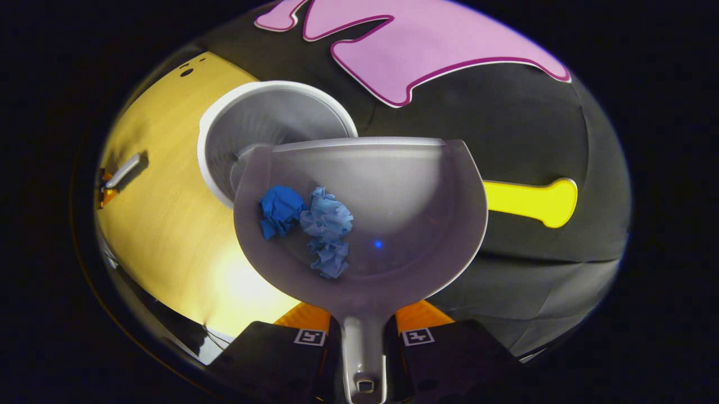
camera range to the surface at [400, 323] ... 7.8 centimeters
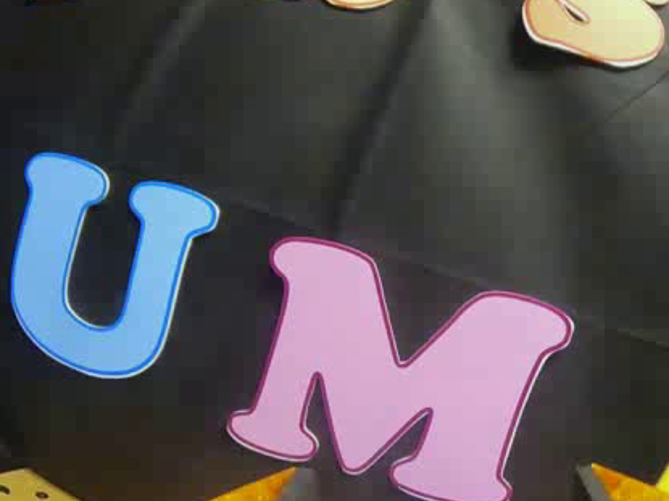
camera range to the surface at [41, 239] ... 66.3 centimeters
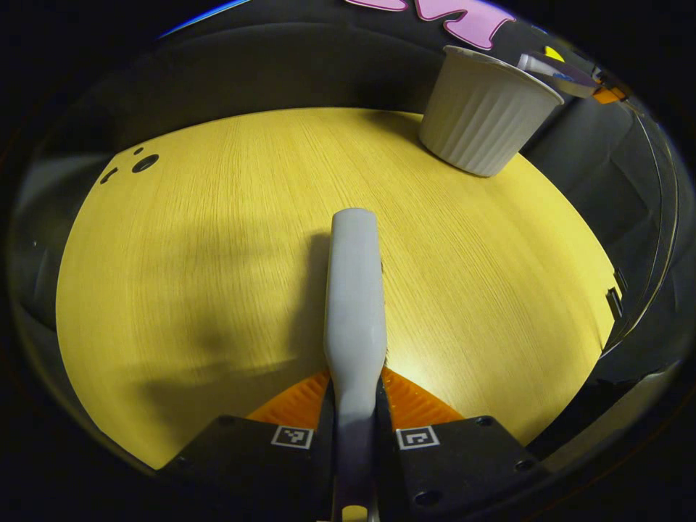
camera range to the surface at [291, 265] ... 19.7 centimeters
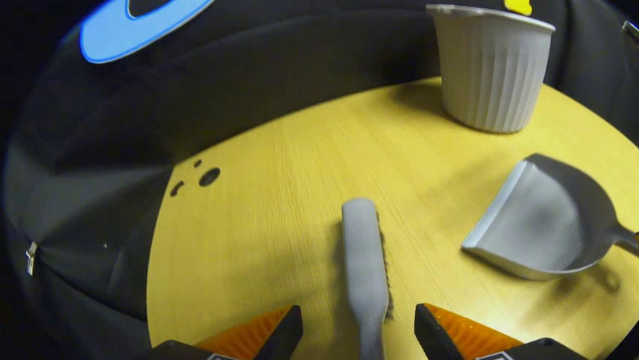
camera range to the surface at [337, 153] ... 39.2 centimeters
